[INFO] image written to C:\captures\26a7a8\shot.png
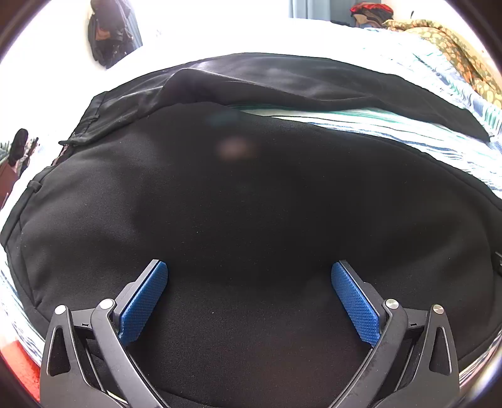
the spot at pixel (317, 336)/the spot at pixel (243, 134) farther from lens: spot at pixel (243, 134)
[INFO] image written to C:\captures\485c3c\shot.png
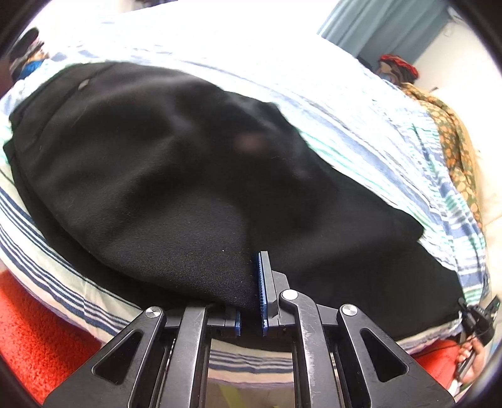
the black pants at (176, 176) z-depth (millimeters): 117
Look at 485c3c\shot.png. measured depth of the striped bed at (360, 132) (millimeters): 365
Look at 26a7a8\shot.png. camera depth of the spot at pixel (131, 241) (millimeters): 111
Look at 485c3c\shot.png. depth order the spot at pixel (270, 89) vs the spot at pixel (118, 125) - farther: spot at pixel (270, 89)
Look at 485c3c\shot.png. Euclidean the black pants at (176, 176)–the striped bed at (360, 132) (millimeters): 421
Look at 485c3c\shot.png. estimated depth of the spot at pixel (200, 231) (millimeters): 104
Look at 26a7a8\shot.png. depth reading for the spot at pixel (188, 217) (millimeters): 116
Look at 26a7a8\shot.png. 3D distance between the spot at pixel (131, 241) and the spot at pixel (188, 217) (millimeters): 45
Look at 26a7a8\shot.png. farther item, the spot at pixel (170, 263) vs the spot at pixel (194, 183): spot at pixel (194, 183)
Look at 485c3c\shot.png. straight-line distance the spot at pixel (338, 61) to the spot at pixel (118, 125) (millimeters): 1228
